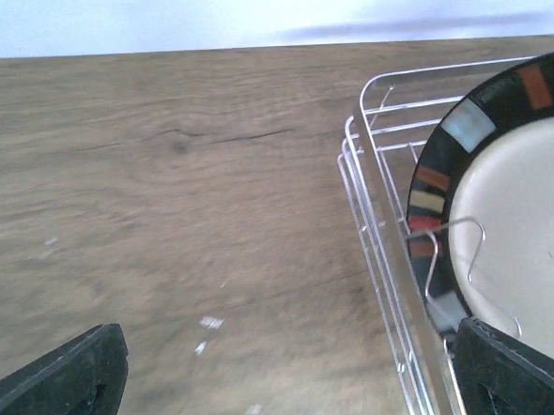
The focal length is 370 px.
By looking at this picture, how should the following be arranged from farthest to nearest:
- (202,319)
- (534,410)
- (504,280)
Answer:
1. (202,319)
2. (504,280)
3. (534,410)

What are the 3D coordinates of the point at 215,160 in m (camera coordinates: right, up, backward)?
(-0.052, 0.040, -0.316)

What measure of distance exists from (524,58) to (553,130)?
0.27m

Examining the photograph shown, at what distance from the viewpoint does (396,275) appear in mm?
315

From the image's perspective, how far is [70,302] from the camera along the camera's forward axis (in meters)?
0.27

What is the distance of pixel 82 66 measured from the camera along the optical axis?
1.043ft

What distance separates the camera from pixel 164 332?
10.86 inches

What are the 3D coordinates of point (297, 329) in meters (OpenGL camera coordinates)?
(0.016, -0.097, -0.292)

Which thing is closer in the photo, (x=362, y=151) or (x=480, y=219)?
(x=480, y=219)

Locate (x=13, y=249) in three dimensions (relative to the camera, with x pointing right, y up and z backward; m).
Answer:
(-0.194, -0.031, -0.274)

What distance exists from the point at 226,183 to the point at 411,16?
24.0cm

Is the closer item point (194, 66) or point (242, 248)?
point (242, 248)

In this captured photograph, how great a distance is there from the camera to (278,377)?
0.28 m

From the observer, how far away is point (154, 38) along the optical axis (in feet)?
1.04

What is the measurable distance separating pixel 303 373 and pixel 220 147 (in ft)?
0.65

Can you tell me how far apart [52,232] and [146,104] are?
0.417 ft

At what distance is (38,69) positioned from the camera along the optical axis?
31.1 cm

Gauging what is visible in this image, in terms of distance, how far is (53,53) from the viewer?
0.31 m

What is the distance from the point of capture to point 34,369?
6.9 cm

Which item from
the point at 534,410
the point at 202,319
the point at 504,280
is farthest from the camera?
the point at 202,319

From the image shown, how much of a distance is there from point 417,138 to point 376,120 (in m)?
0.04

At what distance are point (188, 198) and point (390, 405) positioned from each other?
23.3 cm

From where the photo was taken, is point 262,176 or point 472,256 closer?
point 472,256
